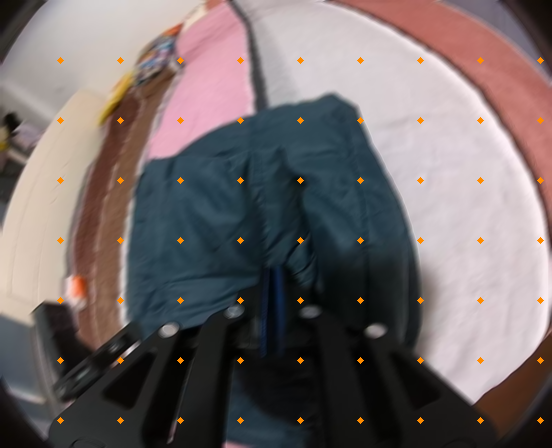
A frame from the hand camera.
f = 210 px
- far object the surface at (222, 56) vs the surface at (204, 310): the surface at (222, 56)
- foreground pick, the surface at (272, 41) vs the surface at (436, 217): the surface at (436, 217)
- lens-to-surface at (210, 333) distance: 6.3 centimeters
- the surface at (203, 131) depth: 33.4 centimeters
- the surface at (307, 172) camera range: 15.5 centimeters
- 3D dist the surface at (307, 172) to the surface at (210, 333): 12.7 centimeters
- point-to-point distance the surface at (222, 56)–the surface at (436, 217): 68.3 centimeters
